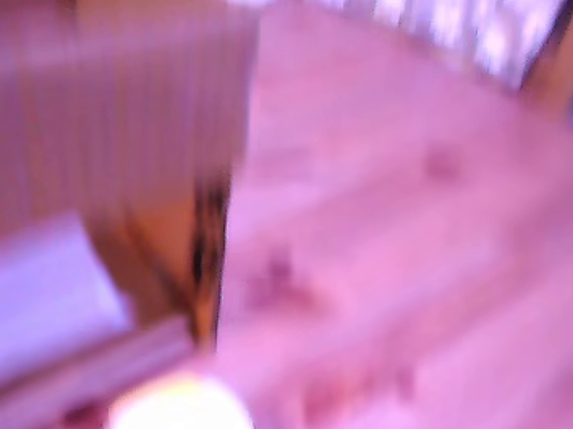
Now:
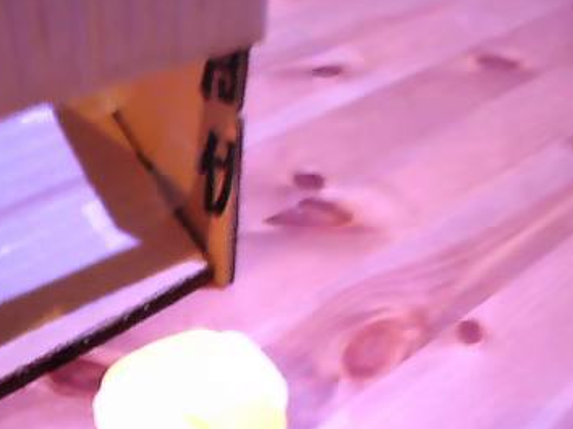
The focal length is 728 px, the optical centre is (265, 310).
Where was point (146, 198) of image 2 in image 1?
[146, 285]
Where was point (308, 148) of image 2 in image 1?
[279, 242]
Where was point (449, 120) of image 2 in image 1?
[397, 220]
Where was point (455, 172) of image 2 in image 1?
[400, 263]
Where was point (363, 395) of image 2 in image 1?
out of view
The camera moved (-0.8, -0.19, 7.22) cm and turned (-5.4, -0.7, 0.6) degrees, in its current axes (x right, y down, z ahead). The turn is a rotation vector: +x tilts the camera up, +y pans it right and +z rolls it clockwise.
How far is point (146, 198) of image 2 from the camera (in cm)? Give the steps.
Same point in image 1: (146, 285)
Lens distortion: small
With the camera's turn undone = (146, 285) rotated by (5.4, 0.7, -0.6) degrees = (154, 217)
Parallax in y = 217 - 198 = 19 px
Pixels from centre = 217 - 310 = -93 px
Depth = (focal length * move down - pixels from centre * move ahead) / parallax = (728 * (-0.19) - (-93) * 7.22) / 19 = (-138.32 - (-671.46)) / 19 = 533.14 / 19 = 28.1 cm
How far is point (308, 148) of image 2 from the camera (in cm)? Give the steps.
Same point in image 1: (279, 242)
Lens distortion: small
With the camera's turn undone = (279, 242) rotated by (5.4, 0.7, -0.6) degrees = (287, 172)
Parallax in y = 172 - 148 = 24 px
Pixels from centre = 172 - 310 = -138 px
Depth = (focal length * move down - pixels from centre * move ahead) / parallax = (728 * (-0.19) - (-138) * 7.22) / 24 = (-138.32 - (-996.36)) / 24 = 858.04 / 24 = 35.8 cm
